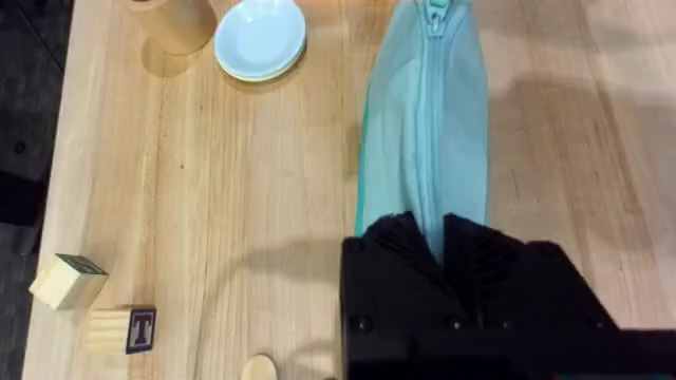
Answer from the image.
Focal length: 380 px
Operator: From where this photo was taken, how far away is point (675,254)?
1. 0.245 metres
2. 0.351 metres
Robot: 1
Operator: Work out which of point (30,206) and point (280,21) is closer to the camera.
1. point (280,21)
2. point (30,206)
Robot: 1
Operator: Of the two, point (562,233) and point (331,98), which one is farther back?
1. point (331,98)
2. point (562,233)
Robot: 1
Operator: Find the real distance, not the image one, between point (331,98) and point (562,233).
1. 0.097 metres
2. 0.195 metres
Robot: 2
Operator: How far is point (348,168) from where the picture was taken?
1. 0.149 metres
2. 0.579 metres
3. 0.293 metres
Robot: 3
Operator: So how far away from us is point (308,131) in this picture?
1. 0.093 metres
2. 0.169 metres
3. 0.051 metres
4. 0.306 metres
Robot: 4
